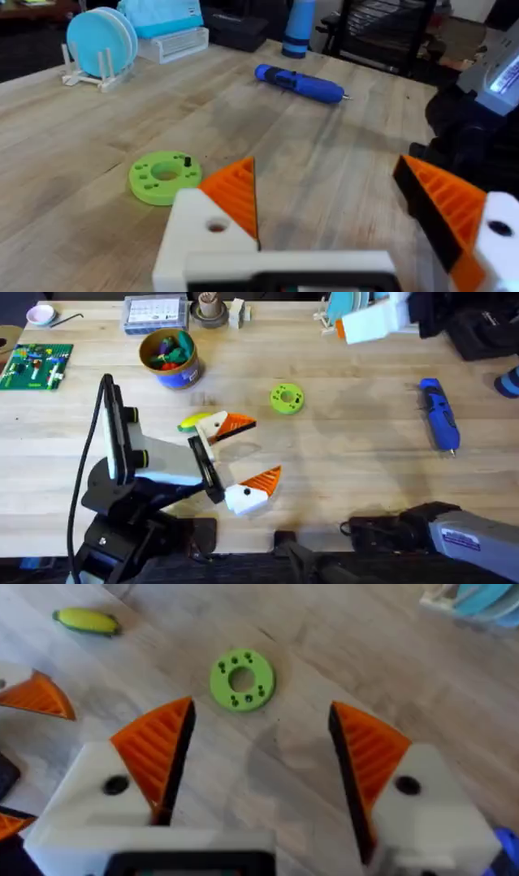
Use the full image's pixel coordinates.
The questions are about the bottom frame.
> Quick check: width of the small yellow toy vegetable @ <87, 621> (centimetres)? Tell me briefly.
3.6 centimetres
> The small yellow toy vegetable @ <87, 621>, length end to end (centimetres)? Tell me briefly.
I'd guess 10.0 centimetres.
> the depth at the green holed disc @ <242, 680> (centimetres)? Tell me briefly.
About 48.3 centimetres from the camera.
